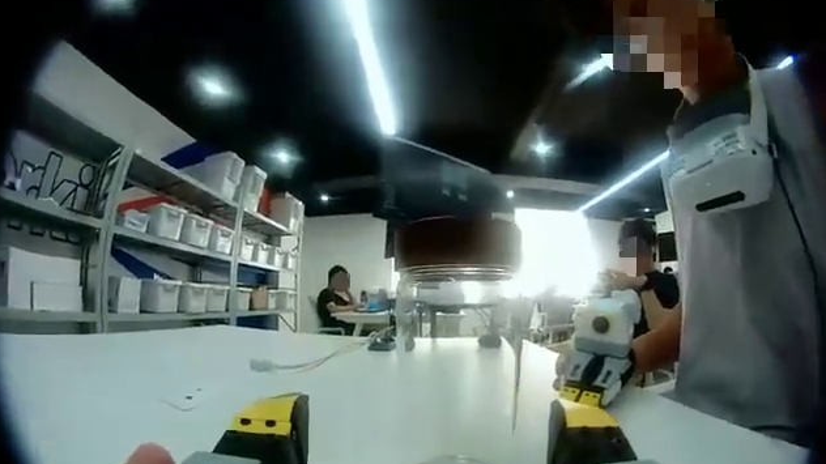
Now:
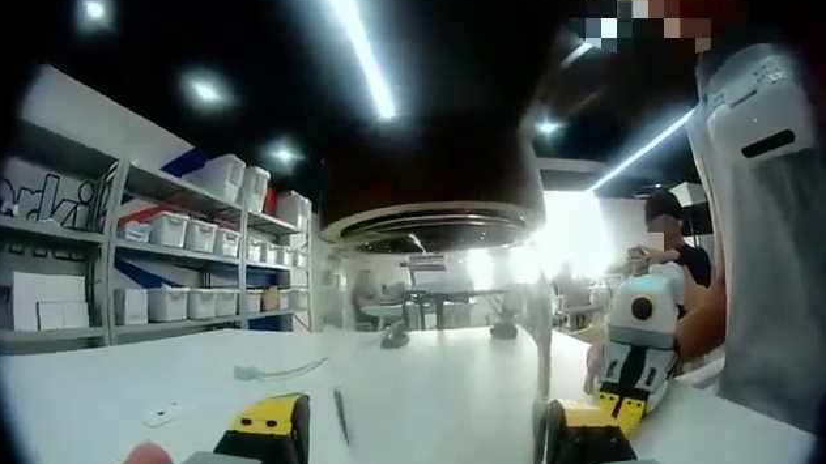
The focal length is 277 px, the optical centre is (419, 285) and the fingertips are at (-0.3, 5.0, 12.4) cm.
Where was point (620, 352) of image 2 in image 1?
[583, 358]
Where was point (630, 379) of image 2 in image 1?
[589, 378]
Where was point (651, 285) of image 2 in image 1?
[610, 307]
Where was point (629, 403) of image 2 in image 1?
[587, 394]
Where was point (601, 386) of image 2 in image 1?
[566, 382]
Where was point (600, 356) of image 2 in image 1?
[567, 361]
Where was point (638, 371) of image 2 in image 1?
[596, 373]
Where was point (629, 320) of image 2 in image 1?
[590, 333]
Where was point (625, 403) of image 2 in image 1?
[584, 394]
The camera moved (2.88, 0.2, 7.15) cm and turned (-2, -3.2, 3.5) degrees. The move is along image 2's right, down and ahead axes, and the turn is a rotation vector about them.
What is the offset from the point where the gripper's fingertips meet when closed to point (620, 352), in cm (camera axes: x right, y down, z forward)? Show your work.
Match in image 1: (583, 358)
Lens distortion: too large to triangulate
Depth ≈ 21.9 cm
Right of the camera ≈ 20.2 cm
Down from the camera ≈ 6.7 cm
From the fingertips = (right, down, depth) - fingertips = (20.2, 6.7, 21.9) - (-0.3, 5.0, 12.4) = (20.5, 1.7, 9.5) cm
Between the fingers? no
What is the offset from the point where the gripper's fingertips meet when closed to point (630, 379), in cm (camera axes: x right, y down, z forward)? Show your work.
Match in image 1: (589, 378)
Lens distortion: too large to triangulate
Depth ≈ 18.5 cm
Right of the camera ≈ 19.1 cm
Down from the camera ≈ 8.5 cm
From the fingertips = (right, down, depth) - fingertips = (19.1, 8.5, 18.5) - (-0.3, 5.0, 12.4) = (19.4, 3.5, 6.1) cm
Between the fingers? no
